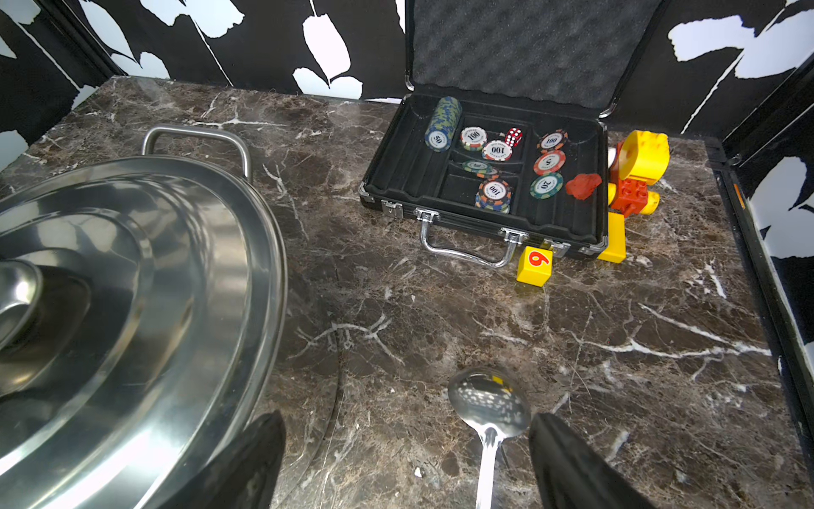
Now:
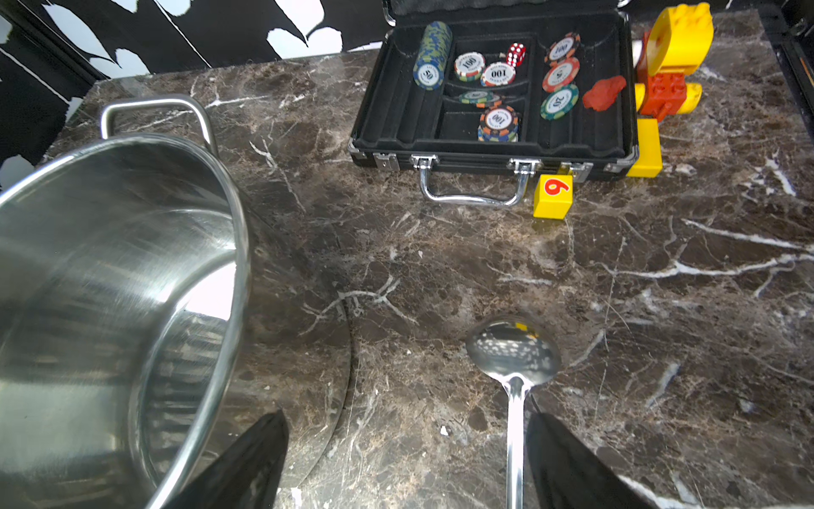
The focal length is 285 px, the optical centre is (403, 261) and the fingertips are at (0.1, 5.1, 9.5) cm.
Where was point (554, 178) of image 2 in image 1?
[537, 251]
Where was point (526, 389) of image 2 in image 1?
[499, 440]
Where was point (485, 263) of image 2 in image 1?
[470, 315]
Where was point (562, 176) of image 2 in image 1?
[544, 250]
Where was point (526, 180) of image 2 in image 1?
[514, 248]
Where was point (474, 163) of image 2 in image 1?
[470, 224]
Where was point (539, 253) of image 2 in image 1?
[519, 314]
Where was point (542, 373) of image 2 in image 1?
[514, 427]
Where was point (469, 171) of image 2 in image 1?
[464, 230]
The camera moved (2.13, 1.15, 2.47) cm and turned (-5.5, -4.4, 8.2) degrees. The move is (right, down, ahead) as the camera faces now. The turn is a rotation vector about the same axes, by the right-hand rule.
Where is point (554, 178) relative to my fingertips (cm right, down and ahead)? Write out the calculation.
Match in image 1: (537, 251)
Lens distortion: small, but non-square pixels can throw off triangulation
Estimated depth ~ 26.1 cm
Right of the camera ~ 13.9 cm
Down from the camera ~ -7.1 cm
From the fingertips = (right, down, depth) - fingertips = (13.9, -7.1, 26.1) - (0.1, 5.1, 9.5) = (13.8, -12.2, 16.6) cm
Between the fingers? no
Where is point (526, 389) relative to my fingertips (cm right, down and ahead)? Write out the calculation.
Match in image 1: (499, 440)
Lens distortion: small, but non-square pixels can throw off triangulation
Estimated depth ~ 21.0 cm
Right of the camera ~ 9.1 cm
Down from the camera ~ 8.8 cm
From the fingertips = (right, down, depth) - fingertips = (9.1, 8.8, 21.0) - (0.1, 5.1, 9.5) = (9.0, 3.7, 11.5) cm
Between the fingers? no
